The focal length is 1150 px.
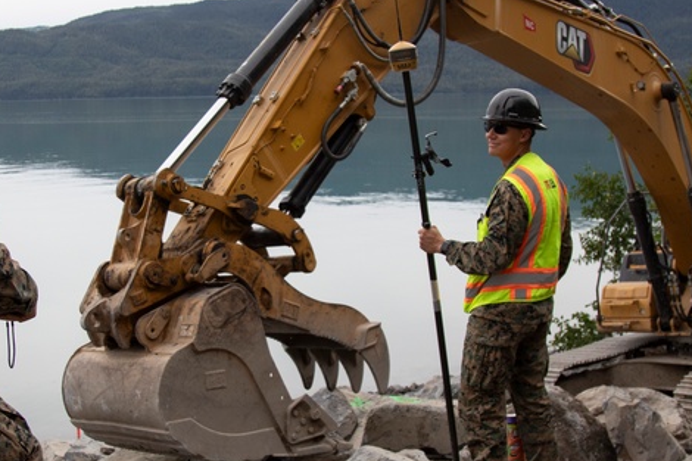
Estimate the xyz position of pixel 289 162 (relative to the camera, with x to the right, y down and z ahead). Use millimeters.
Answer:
(-311, -367, 6267)

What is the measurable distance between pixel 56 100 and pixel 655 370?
2517cm

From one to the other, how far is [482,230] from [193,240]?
153 centimetres

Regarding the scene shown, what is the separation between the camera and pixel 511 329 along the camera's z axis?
5307mm

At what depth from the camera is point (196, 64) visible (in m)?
53.9

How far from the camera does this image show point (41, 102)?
2995 cm

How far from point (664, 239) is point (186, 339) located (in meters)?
5.44

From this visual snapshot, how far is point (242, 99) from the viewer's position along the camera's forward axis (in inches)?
238

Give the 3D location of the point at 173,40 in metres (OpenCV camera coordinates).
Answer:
(-9.96, -10.89, 66.19)

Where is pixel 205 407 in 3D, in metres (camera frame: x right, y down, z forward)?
(-0.69, 0.87, 5.58)

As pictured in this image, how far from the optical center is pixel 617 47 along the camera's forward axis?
8268mm

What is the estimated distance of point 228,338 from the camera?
18.7 ft

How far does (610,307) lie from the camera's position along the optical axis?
9848mm

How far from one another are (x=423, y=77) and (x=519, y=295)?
2.96m

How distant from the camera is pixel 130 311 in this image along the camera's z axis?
18.3ft

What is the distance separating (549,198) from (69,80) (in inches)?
1482

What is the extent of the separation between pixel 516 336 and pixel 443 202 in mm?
18563

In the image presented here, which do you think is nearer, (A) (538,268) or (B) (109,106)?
(A) (538,268)

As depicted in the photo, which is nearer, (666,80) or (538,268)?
(538,268)

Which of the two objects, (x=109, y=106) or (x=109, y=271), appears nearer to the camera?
(x=109, y=271)

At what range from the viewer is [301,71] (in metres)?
6.31

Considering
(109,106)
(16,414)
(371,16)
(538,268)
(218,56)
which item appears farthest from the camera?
(218,56)

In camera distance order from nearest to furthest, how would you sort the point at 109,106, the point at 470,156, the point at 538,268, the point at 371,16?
1. the point at 538,268
2. the point at 371,16
3. the point at 109,106
4. the point at 470,156
